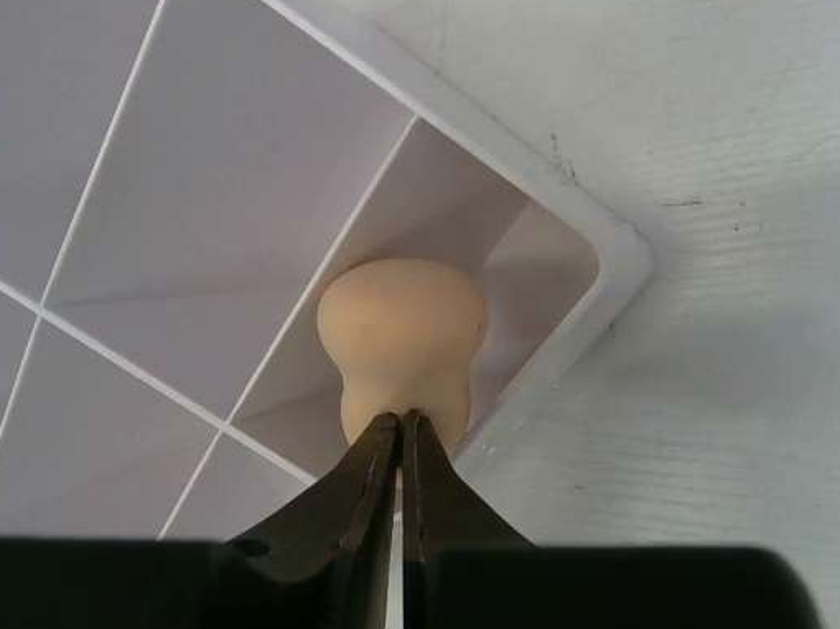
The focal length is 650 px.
Input: How far forward must the end effector still travel before its fingertips come level with the sponge located at (402,338)?
Output: 0.011 metres
